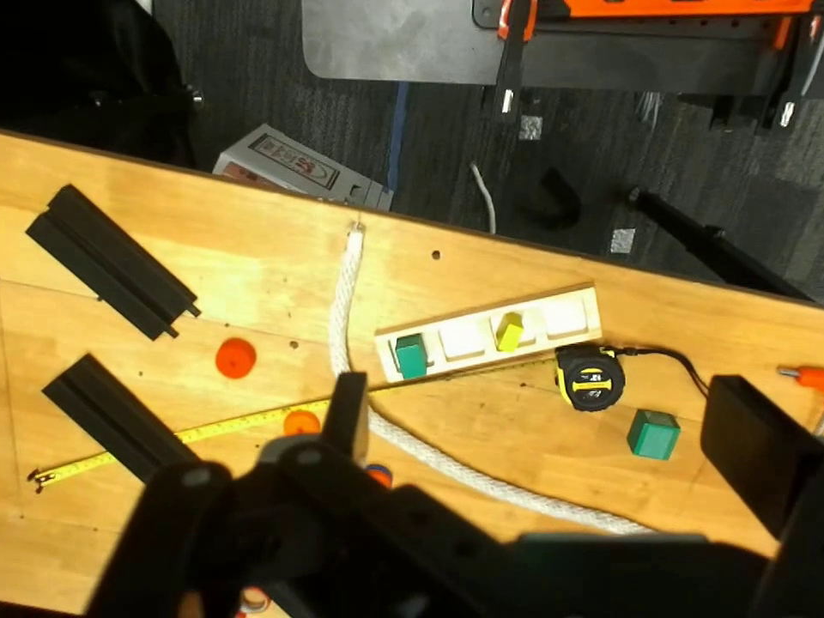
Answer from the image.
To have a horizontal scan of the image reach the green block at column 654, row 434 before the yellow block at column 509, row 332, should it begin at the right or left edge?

Right

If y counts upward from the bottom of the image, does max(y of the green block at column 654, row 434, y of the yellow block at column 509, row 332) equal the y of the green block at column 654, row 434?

No

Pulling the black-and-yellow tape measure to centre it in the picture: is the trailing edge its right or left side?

Right

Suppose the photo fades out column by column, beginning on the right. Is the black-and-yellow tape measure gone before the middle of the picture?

Yes

